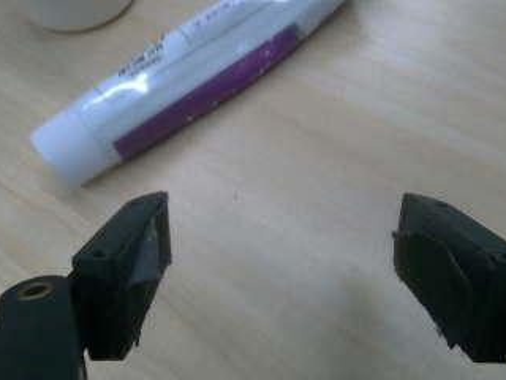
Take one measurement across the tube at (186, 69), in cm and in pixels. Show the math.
Actual size: about 3.5 cm
Edges: (165, 37), (211, 106)
Size in the image = sqrt((211 - 165)^2 + (106 - 37)^2) = 83 px
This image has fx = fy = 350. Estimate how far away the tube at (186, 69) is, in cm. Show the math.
Distance = focal length * actual size / size in the image = 350 * 3.5 / 83 = 14.8 cm
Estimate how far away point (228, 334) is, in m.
0.123
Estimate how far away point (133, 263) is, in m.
0.071
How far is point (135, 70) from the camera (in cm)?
14.2
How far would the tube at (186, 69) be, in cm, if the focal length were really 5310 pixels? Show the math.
Distance = focal length * actual size / size in the image = 5310 * 3.5 / 83 = 223.9 cm
